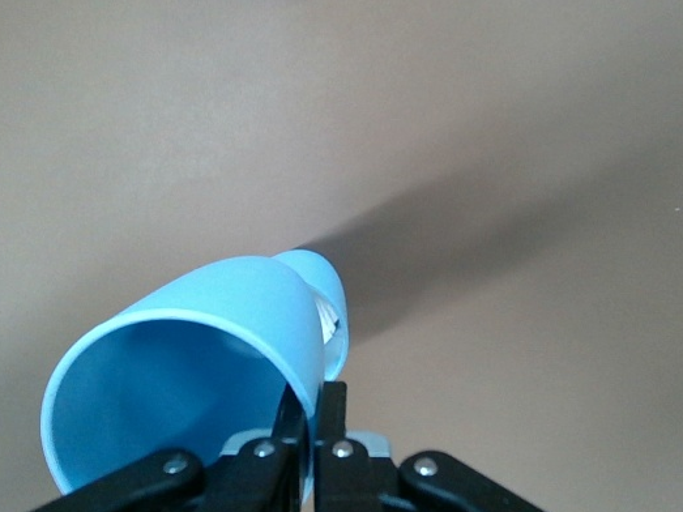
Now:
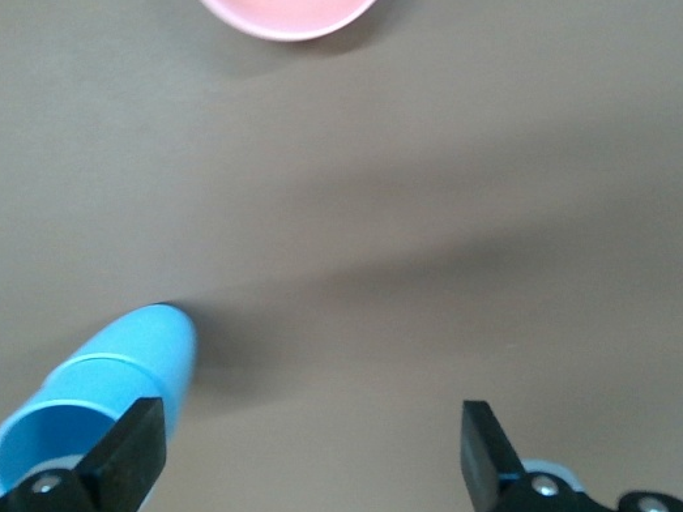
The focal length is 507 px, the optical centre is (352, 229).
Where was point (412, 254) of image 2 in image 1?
[541, 130]
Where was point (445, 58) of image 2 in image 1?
out of view
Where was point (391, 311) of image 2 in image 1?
[533, 199]
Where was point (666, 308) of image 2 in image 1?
out of view
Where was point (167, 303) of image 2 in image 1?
[306, 248]
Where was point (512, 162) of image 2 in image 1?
out of view
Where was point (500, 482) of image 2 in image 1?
on the gripper
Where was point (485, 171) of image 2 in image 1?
[601, 18]
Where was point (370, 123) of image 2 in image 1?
[464, 1]
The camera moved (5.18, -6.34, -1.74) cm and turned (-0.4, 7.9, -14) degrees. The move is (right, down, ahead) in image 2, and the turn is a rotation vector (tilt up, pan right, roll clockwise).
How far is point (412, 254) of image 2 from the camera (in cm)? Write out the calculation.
Match in image 1: (541, 130)
Lens distortion: small
Corrected for the turn = (541, 130) rotated by (0.4, -7.9, 14) degrees = (483, 169)
Parallax in y = 169 - 254 = -85 px
Pixels from centre = 169 - 229 = -60 px
Depth = (focal length · move down - pixels from centre · move ahead) / parallax = (507 · (-6.34) - (-60) · (-1.74)) / (-85) = (-3214.38 - 104.4) / (-85) = -3318.78 / (-85) = 39.0 cm
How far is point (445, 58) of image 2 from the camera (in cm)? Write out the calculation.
Match in image 1: out of view, so can't triangulate
Estimated depth ≈ 36.3 cm
